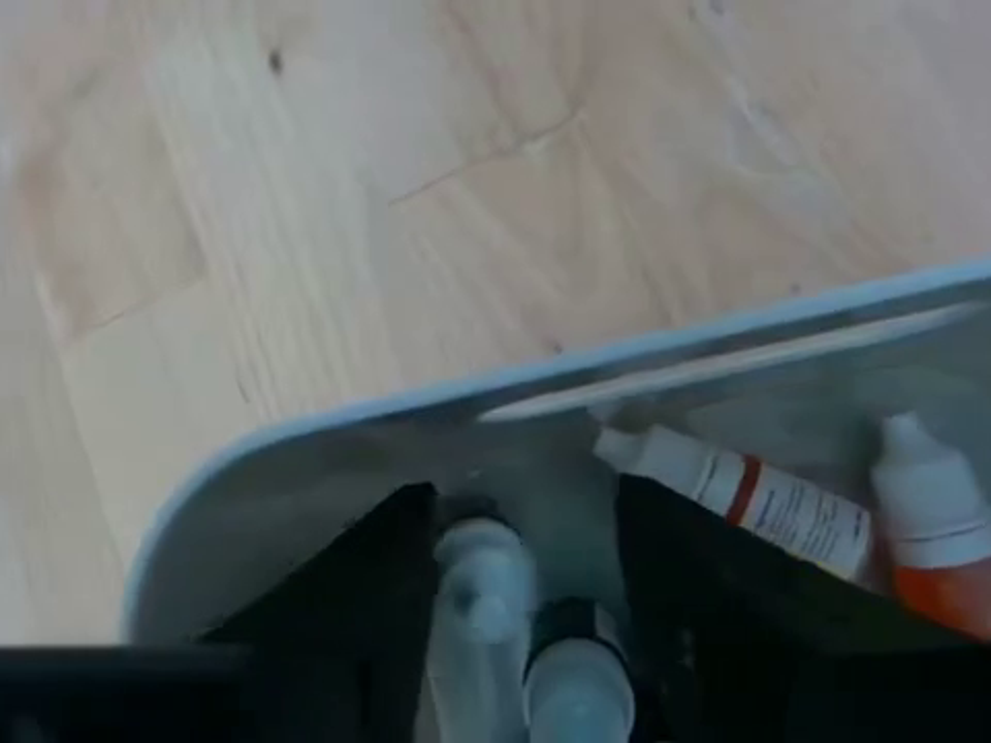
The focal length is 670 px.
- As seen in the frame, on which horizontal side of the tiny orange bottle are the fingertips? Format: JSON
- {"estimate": "left"}
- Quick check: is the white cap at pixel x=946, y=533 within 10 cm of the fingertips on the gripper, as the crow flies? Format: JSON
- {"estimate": true}
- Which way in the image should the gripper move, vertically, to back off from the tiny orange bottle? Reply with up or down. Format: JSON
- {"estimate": "up"}
